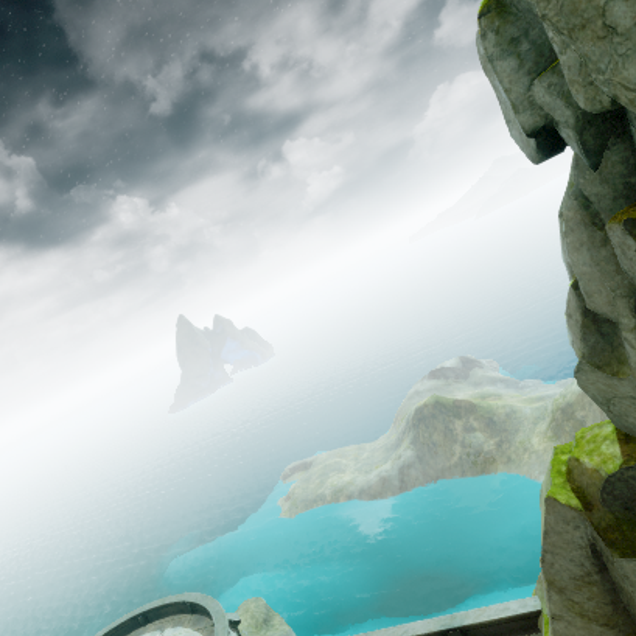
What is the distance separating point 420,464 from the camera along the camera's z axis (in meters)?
54.3

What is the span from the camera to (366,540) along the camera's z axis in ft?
170

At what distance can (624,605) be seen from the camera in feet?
46.8

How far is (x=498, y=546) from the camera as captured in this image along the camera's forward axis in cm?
4303

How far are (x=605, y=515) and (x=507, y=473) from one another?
37.2 m

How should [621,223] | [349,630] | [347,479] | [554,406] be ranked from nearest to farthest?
[621,223] < [349,630] < [554,406] < [347,479]

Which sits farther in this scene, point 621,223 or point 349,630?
point 349,630

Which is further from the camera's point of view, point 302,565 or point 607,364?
point 302,565

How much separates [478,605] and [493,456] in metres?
17.7

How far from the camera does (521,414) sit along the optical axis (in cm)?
5204

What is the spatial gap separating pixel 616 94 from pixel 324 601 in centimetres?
4841

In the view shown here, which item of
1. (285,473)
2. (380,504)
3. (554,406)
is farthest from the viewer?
(285,473)

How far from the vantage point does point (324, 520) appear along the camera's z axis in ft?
185

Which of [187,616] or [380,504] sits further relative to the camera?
[380,504]

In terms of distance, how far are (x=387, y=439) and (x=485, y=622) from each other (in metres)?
50.4

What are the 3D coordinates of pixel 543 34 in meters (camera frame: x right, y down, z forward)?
(4.19, -5.34, 10.86)

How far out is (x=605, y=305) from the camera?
12232 mm

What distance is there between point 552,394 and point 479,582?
78.7 feet

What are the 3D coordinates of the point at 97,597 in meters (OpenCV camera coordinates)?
(-35.13, 44.65, 71.11)

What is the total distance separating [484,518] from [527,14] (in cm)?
4455

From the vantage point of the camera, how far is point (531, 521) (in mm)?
42747

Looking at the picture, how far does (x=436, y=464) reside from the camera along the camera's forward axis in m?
53.6

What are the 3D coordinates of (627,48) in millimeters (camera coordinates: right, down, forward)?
(3562, -3114, 6808)
